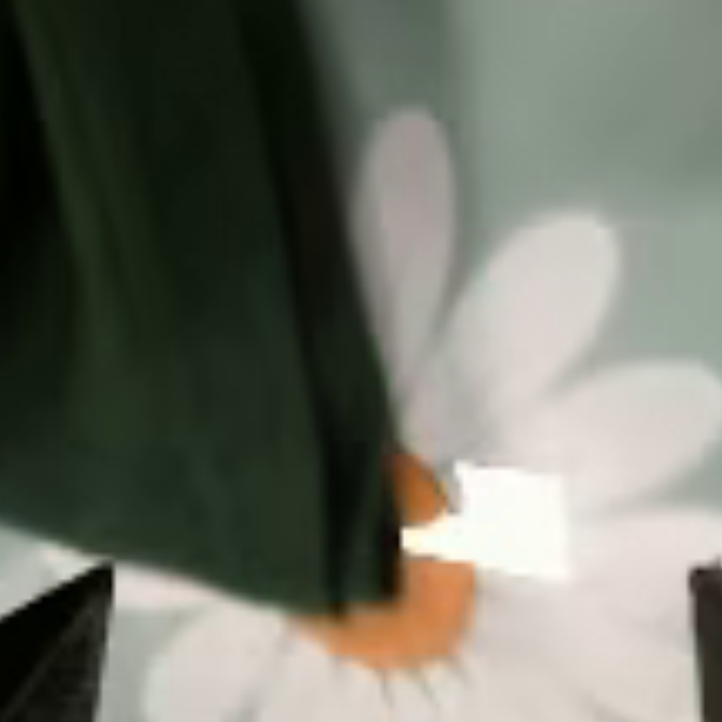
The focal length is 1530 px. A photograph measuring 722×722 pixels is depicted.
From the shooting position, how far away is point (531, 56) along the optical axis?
0.163m

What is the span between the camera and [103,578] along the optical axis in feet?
0.631

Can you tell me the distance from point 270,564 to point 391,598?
0.019 meters

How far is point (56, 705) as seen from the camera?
0.173m

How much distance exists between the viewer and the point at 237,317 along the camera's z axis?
200mm

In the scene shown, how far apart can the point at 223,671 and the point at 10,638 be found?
81 millimetres

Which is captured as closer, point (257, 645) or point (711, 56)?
point (711, 56)

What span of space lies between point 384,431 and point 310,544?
23 mm

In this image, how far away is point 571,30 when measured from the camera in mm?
159

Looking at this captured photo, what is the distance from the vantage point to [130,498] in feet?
0.754

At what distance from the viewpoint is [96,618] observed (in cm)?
18.7

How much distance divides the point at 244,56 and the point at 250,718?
0.377 ft

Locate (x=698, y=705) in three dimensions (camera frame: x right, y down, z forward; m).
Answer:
(0.042, 0.043, 0.193)

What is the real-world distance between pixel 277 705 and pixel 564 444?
82mm

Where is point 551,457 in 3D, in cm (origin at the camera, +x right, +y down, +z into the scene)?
(2.3, 1.2, 18.7)

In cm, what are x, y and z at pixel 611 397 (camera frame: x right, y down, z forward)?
(2.9, 0.4, 17.8)

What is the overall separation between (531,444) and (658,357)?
23mm

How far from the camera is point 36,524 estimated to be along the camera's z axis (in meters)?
0.248

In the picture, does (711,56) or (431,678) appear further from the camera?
(431,678)

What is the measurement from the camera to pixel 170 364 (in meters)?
0.208
